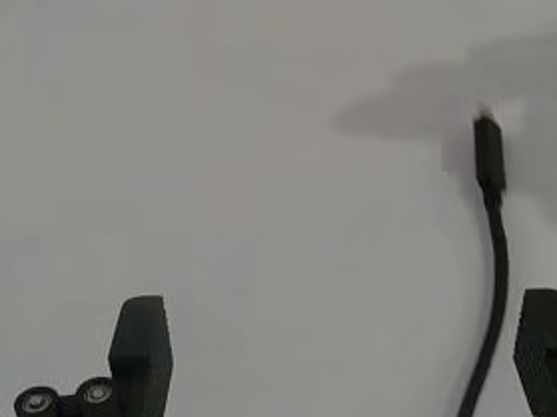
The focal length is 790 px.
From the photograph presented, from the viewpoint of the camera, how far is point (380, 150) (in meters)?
0.36

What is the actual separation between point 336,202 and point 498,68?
114 mm

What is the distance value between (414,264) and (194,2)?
0.24 meters

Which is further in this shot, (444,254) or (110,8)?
(110,8)

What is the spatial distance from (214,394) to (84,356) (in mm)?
56

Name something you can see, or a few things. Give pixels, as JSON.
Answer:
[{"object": "cable", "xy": [500, 298]}]

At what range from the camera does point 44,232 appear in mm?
348

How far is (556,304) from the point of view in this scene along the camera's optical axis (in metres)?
0.16

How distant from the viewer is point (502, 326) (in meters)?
0.28

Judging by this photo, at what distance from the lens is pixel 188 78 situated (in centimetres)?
41.5

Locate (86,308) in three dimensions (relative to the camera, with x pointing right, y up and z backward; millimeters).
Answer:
(-76, -40, -315)

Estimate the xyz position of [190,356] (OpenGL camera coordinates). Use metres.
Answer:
(-0.032, -0.055, -0.291)

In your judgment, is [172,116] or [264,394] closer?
[264,394]

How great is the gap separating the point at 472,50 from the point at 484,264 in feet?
0.45

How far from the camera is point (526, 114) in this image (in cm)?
35.6

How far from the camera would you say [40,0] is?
48.6cm

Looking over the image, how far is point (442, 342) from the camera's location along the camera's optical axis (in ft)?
0.92
